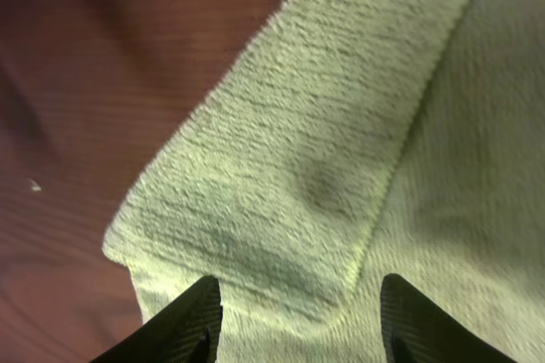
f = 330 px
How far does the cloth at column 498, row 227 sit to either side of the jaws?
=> Right: 6.5 centimetres.
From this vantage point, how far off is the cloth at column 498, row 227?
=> Approx. 10.5 centimetres.
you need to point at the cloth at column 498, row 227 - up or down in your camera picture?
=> Up.
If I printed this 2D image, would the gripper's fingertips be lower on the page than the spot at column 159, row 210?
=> Yes.
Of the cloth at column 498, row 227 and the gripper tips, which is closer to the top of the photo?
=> The cloth at column 498, row 227.
